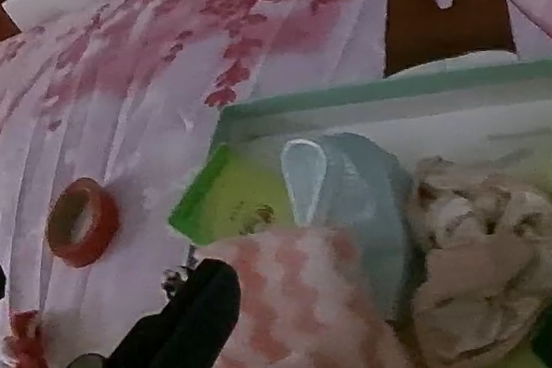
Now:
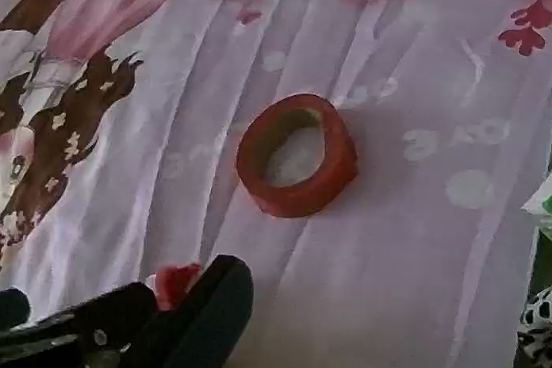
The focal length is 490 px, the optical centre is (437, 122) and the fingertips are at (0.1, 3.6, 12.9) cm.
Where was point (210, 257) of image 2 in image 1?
[45, 303]
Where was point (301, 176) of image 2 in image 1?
[81, 237]
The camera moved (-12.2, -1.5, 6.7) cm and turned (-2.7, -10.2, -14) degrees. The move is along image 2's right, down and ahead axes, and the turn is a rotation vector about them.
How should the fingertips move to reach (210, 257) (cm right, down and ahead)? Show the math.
Match in image 1: (45, 303)
Lens distortion: too large to triangulate
Estimated depth ≈ 19.5 cm
Right of the camera ≈ -10.1 cm
Down from the camera ≈ 6.0 cm
Offset = (right, down, depth) - fingertips = (-10.1, 6.0, 19.5) - (0.1, 3.6, 12.9) = (-10.2, 2.4, 6.6) cm
Would closing now pinch that exact spot? no
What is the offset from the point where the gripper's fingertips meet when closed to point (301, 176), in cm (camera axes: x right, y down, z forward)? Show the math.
Match in image 1: (81, 237)
Lens distortion: too large to triangulate
Estimated depth ≈ 21.7 cm
Right of the camera ≈ -6.2 cm
Down from the camera ≈ 2.5 cm
Offset = (right, down, depth) - fingertips = (-6.2, 2.5, 21.7) - (0.1, 3.6, 12.9) = (-6.3, -1.1, 8.8) cm
Would closing now pinch that exact spot? no
